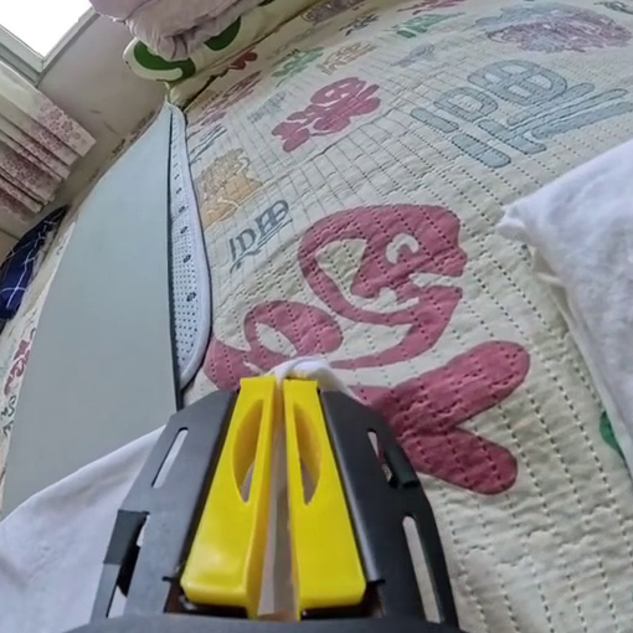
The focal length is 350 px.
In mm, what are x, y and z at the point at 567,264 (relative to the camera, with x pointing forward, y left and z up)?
(160, -129, 32)

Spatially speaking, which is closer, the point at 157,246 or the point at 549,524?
the point at 549,524

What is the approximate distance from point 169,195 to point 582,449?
712 millimetres

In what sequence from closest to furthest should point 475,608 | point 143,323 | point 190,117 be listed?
point 475,608
point 143,323
point 190,117

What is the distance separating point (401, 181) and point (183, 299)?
27.3 cm

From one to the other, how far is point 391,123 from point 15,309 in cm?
178.0

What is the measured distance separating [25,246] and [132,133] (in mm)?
923

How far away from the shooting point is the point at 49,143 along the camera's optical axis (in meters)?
1.549

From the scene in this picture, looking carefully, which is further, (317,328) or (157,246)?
(157,246)

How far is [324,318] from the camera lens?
0.291m

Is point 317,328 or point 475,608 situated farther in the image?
point 317,328

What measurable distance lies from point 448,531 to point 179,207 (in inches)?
23.69

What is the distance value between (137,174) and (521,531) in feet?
3.704

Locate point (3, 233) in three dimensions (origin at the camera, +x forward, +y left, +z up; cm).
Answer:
(194.6, 226.5, 75.7)

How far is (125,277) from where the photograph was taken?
53.1cm

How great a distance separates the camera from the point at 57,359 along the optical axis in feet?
1.823

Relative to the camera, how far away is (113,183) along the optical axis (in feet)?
3.692

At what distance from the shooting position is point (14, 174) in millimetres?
1592

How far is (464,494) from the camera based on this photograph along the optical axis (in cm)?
17.7

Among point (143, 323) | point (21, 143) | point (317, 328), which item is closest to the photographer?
point (317, 328)

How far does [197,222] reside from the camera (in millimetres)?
509

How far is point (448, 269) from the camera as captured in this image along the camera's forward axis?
255 millimetres

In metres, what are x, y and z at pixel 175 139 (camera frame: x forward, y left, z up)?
(0.914, 0.382, 0.527)
